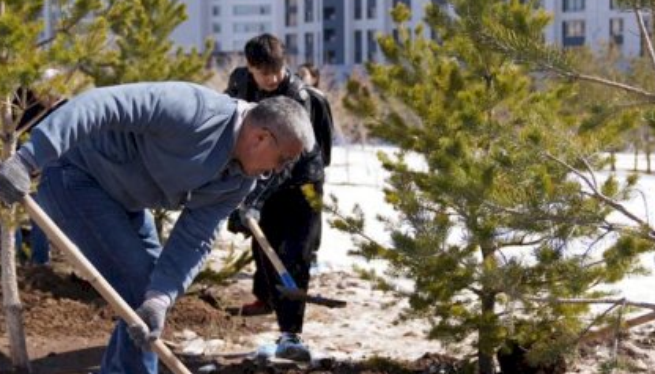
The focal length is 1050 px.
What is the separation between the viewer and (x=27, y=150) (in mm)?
3603

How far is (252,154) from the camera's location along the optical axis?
3.90 meters

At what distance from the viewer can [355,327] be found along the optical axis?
696cm

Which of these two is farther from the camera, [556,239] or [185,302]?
[185,302]

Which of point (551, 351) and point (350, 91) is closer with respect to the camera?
point (551, 351)

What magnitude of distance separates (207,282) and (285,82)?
199cm

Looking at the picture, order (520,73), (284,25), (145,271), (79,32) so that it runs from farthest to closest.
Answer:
1. (284,25)
2. (79,32)
3. (520,73)
4. (145,271)

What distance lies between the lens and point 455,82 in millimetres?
5223

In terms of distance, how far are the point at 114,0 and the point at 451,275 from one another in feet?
10.2

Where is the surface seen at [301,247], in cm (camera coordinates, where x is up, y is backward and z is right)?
(-35, -618, -15)

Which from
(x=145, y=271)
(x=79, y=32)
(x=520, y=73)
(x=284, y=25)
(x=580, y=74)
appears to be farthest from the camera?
(x=284, y=25)

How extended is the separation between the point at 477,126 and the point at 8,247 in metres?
3.02

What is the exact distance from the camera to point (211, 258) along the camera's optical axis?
9.51m

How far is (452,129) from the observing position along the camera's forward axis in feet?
16.2

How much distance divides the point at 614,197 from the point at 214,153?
1.47 metres

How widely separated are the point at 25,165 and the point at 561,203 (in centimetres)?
181

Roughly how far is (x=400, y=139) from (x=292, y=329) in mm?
1259

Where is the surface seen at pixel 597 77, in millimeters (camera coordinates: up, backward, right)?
(369, -3485, 910)

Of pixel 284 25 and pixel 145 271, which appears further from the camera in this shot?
pixel 284 25

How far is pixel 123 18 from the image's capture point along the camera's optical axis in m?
6.72

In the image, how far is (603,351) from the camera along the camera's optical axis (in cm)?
597

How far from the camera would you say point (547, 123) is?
12.6 ft

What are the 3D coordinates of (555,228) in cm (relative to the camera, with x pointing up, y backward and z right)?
(-15, -364, 80)
